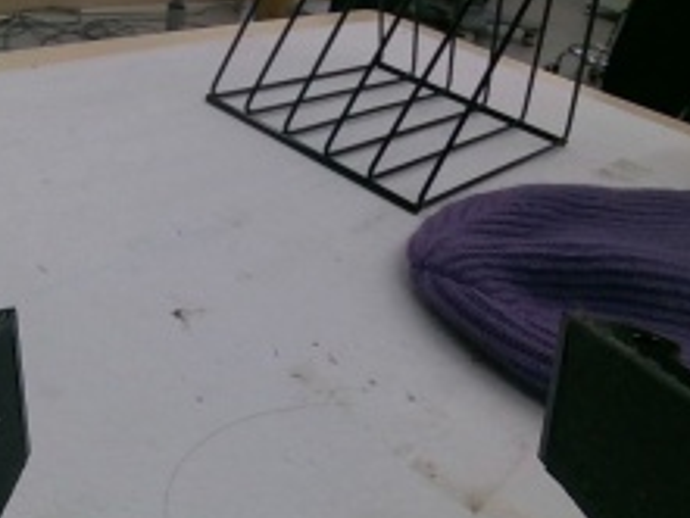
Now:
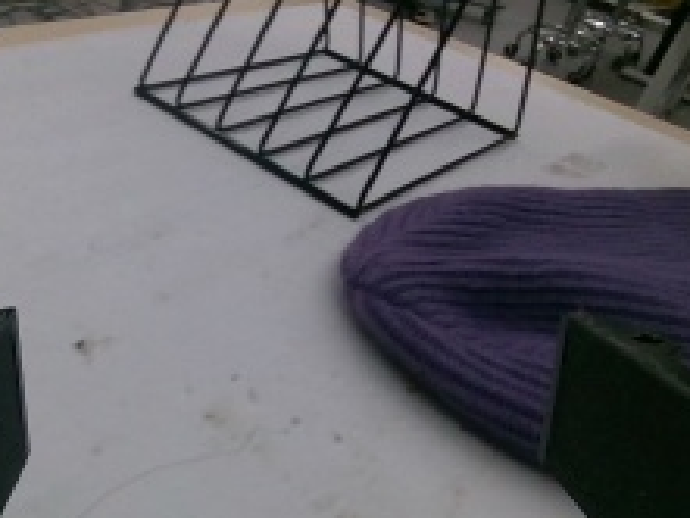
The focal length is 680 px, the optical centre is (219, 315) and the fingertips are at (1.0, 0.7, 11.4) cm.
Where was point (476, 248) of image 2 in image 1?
[533, 236]
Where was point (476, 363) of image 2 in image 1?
[537, 334]
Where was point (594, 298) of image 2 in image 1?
[647, 280]
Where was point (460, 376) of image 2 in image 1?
[523, 344]
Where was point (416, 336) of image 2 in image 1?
[481, 309]
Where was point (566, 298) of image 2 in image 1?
[620, 279]
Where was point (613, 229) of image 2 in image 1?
[663, 225]
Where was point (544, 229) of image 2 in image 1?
[597, 223]
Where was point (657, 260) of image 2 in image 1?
out of view
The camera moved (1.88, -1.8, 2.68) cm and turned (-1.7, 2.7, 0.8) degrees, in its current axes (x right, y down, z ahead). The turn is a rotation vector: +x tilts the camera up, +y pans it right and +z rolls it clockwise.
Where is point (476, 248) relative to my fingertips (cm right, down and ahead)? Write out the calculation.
Same point in image 1: (533, 236)
Lens distortion: small
Corrected for the turn = (533, 236) rotated by (1.7, -2.7, -0.8) degrees = (495, 213)
Parallax in y = 213 - 248 = -35 px
Pixels from centre = 213 - 315 = -102 px
Depth = (focal length * move down - pixels from centre * move ahead) / parallax = (680 * (-1.8) - (-102) * 2.68) / (-35) = (-1224 - (-273.36)) / (-35) = -950.64 / (-35) = 27.2 cm
Right of the camera = (x - centre x) * depth / focal length = (476 - 219) * 27.2 / 680 = 10.3 cm
Down from the camera = (y - centre y) * depth / focal length = (248 - 315) * 27.2 / 680 = -2.7 cm
From the fingertips = (right, down, depth) - fingertips = (10.3, -2.7, 27.2) - (1.0, 0.7, 11.4) = (9.3, -3.4, 15.8) cm
Between the fingers? no
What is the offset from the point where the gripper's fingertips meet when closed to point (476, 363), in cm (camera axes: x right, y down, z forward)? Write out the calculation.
Same point in image 1: (537, 334)
Lens distortion: small
Corrected for the turn = (537, 334) rotated by (1.7, -2.7, -0.8) degrees = (499, 310)
Parallax in y = 310 - 363 = -53 px
Pixels from centre = 310 - 315 = -5 px
Depth = (focal length * move down - pixels from centre * move ahead) / parallax = (680 * (-1.8) - (-5) * 2.68) / (-53) = (-1224 - (-13.4)) / (-53) = -1210.6 / (-53) = 22.8 cm
Right of the camera = (x - centre x) * depth / focal length = (476 - 219) * 22.8 / 680 = 8.6 cm
Down from the camera = (y - centre y) * depth / focal length = (363 - 315) * 22.8 / 680 = 1.6 cm
From the fingertips = (right, down, depth) - fingertips = (8.6, 1.6, 22.8) - (1.0, 0.7, 11.4) = (7.6, 0.9, 11.4) cm
Between the fingers? no
